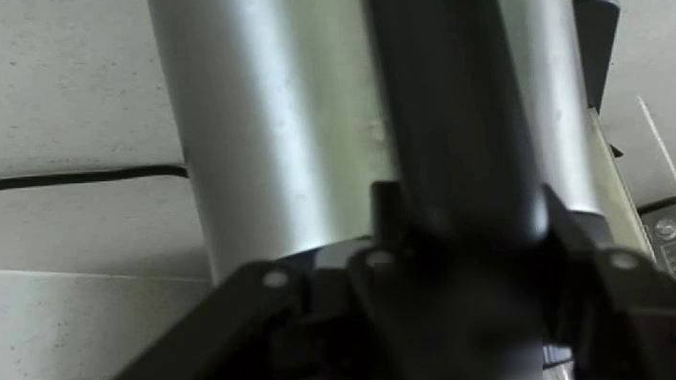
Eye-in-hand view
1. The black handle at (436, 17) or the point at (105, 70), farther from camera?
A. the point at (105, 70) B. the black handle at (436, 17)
A
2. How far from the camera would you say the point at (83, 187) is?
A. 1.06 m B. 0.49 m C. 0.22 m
B
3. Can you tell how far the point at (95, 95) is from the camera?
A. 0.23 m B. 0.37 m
B
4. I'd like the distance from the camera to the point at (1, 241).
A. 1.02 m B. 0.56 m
B
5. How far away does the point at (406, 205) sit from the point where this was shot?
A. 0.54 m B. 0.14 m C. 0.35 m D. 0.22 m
B
